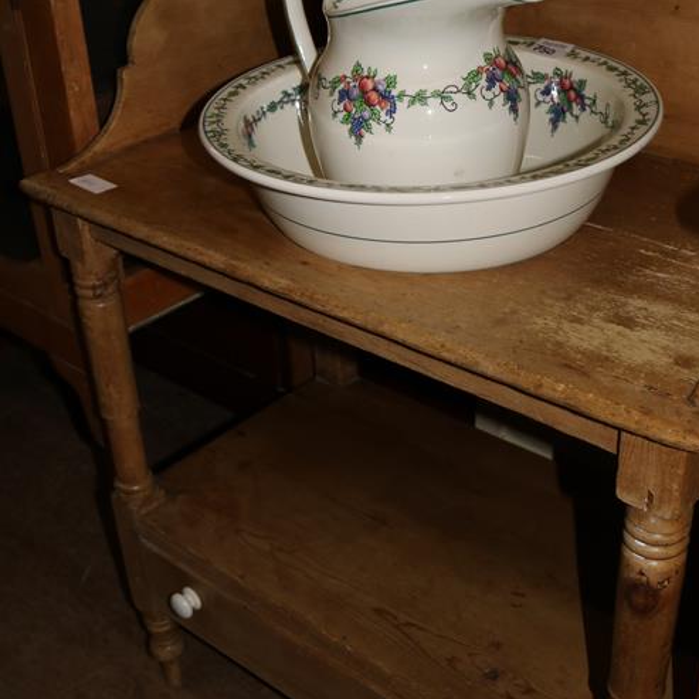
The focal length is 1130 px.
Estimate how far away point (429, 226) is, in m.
0.87
